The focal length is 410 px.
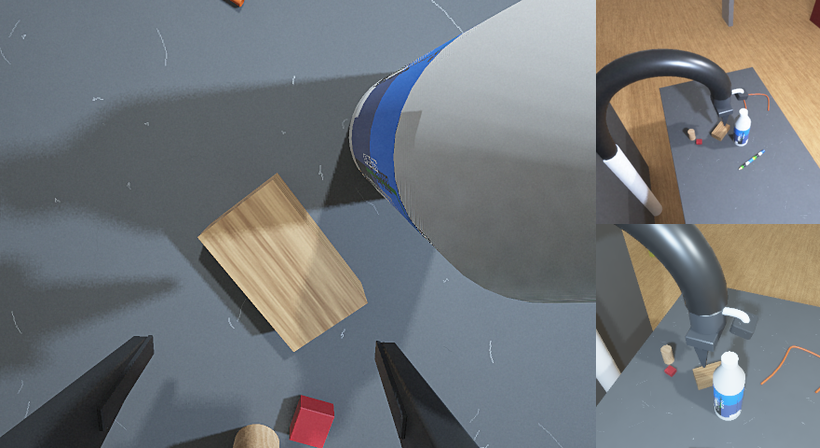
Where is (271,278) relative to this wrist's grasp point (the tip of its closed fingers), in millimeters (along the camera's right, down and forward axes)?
(-3, -12, 75)

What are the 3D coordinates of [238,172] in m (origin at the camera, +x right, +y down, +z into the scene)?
(-0.032, -0.028, 0.220)

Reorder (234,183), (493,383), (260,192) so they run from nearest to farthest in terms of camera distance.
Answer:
1. (260,192)
2. (234,183)
3. (493,383)

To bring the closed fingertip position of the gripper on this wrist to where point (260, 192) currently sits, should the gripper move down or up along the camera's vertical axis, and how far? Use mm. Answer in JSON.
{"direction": "up", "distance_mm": 54}

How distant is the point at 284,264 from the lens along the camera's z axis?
20.3cm

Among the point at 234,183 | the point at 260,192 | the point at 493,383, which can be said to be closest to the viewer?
the point at 260,192

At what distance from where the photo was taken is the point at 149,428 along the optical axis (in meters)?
0.262

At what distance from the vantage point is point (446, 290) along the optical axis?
0.767 ft

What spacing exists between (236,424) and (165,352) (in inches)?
2.59

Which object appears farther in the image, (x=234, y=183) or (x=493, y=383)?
(x=493, y=383)

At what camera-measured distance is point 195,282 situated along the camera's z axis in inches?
9.31

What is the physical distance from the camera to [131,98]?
21.2 centimetres

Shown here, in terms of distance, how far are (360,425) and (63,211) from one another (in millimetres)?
221

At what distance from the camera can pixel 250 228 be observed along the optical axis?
0.199 metres

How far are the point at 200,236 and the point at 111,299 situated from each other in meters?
0.083

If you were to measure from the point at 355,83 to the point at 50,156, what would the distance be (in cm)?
16.8

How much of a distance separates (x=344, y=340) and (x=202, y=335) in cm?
8.5

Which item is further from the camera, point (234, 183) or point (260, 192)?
point (234, 183)

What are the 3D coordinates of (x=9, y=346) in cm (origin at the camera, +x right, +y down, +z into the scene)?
(-17.8, 7.6, 25.0)

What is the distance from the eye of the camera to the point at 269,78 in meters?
0.208

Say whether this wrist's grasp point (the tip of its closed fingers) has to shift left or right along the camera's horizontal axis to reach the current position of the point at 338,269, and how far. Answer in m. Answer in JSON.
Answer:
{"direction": "right", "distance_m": 0.031}

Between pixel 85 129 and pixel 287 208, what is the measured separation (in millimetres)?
118

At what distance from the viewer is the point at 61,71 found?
0.210 meters

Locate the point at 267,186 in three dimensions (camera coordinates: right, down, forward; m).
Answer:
(-0.015, -0.018, 0.194)

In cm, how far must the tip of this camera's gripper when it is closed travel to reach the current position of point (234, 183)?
11.3

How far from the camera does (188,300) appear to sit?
0.239 meters
